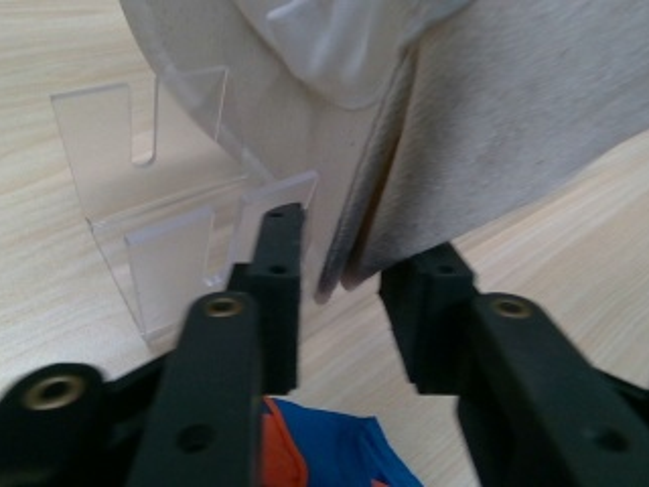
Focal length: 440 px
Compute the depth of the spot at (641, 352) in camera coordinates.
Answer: 226 millimetres
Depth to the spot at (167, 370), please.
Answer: 60 millimetres
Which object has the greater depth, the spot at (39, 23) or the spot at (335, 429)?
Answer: The spot at (39, 23)
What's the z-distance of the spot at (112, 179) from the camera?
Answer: 179 millimetres
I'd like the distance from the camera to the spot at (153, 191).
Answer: 199 millimetres
